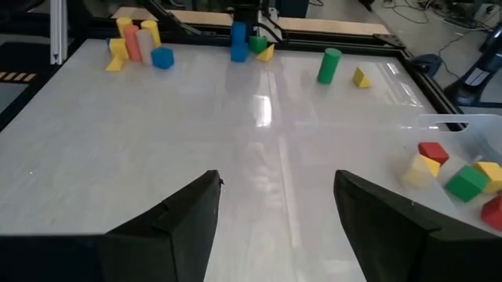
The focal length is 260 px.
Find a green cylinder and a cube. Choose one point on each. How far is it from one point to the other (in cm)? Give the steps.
Green cylinder: pixel (332, 57), depth ~ 47.7 cm
Cube: pixel (466, 184), depth ~ 33.3 cm
Difference in the image plane ~ 25.1 cm
Depth difference = 47.7 - 33.3 = 14.4 cm
Distance = sqrt(difference in the image plane**2 + depth difference**2) = sqrt(25.1**2 + 14.4**2) = 28.9 cm
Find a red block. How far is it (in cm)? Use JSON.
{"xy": [431, 150], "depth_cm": 35.9}
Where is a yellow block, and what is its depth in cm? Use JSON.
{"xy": [489, 168], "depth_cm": 34.4}
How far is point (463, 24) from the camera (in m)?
2.968
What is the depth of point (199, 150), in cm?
37.7
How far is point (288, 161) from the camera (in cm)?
37.5
